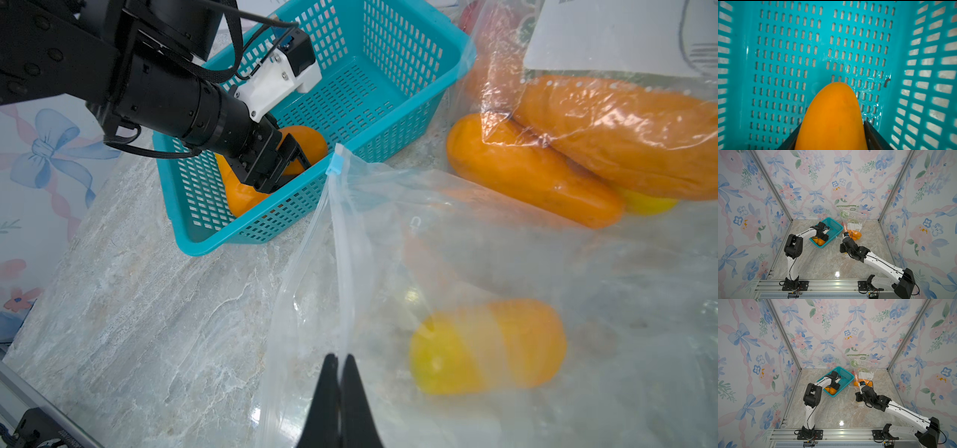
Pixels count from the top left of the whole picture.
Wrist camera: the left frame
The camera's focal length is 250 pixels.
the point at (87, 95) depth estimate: 15.4 centimetres.
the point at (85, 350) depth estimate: 38.1 centimetres.
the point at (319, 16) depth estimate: 36.9 centimetres.
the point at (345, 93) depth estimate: 41.1 centimetres.
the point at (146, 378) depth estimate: 33.8 centimetres.
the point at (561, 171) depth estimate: 21.7 centimetres.
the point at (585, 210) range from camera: 21.6 centimetres.
